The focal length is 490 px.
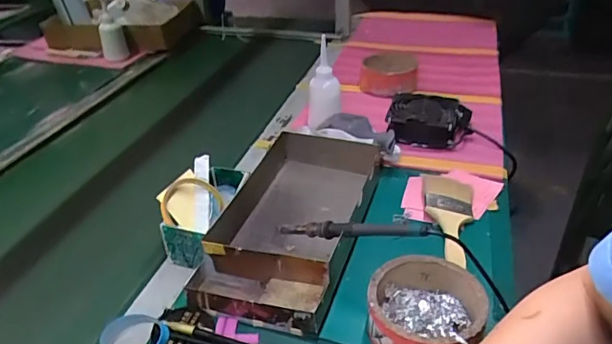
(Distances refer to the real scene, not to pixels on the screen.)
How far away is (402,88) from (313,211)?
469mm

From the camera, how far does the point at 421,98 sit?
976 millimetres

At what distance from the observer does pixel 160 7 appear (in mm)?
1291

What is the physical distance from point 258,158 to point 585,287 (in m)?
0.591

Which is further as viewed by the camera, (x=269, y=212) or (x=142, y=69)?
(x=142, y=69)

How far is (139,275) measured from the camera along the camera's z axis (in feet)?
2.040

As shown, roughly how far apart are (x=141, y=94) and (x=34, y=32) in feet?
1.412

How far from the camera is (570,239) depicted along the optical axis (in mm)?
1093

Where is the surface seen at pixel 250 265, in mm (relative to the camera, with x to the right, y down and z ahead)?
(-65, 110, 577)

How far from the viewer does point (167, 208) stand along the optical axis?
0.633m

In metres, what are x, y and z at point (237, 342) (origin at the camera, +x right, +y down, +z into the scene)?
(-0.074, 0.185, 0.531)

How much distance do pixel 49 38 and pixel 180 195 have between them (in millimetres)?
884

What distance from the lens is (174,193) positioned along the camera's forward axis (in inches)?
25.24

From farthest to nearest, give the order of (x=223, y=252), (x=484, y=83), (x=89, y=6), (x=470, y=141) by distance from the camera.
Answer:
(x=89, y=6)
(x=484, y=83)
(x=470, y=141)
(x=223, y=252)

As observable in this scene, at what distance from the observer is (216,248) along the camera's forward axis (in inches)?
22.72

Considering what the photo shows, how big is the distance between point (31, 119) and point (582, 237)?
121.3 cm

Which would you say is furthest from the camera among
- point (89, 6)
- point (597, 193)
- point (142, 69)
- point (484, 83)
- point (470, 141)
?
point (89, 6)

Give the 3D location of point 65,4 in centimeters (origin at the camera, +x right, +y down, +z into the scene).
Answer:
(-60.4, -42.1, 123.3)

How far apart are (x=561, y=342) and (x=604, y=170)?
2.551 feet

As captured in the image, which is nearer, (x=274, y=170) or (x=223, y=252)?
(x=223, y=252)

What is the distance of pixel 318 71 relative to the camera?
35.43 inches

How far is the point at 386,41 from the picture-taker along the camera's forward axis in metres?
1.365
